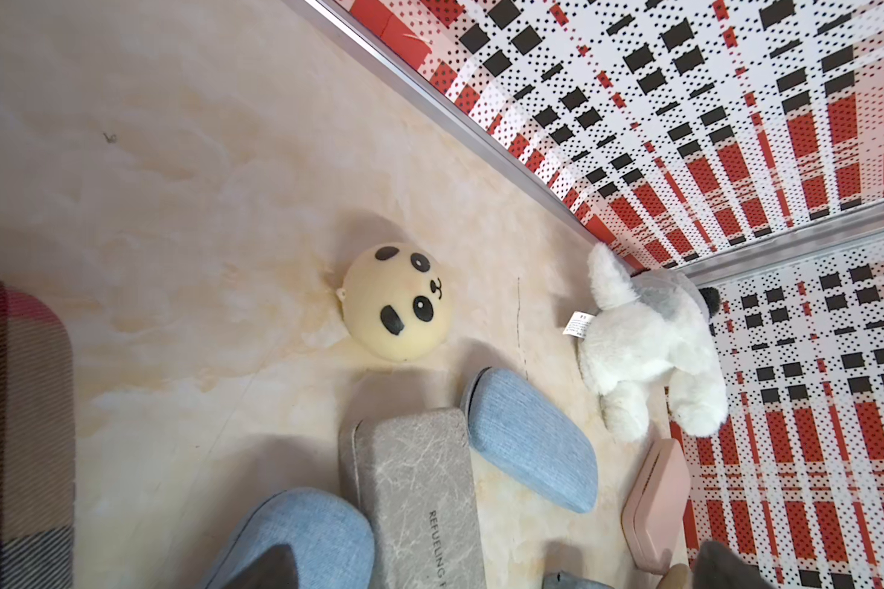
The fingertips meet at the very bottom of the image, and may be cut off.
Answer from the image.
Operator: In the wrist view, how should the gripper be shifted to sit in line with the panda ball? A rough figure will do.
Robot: Left 52 mm, up 3 mm
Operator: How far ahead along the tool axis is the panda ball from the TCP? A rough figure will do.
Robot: Approximately 143 mm
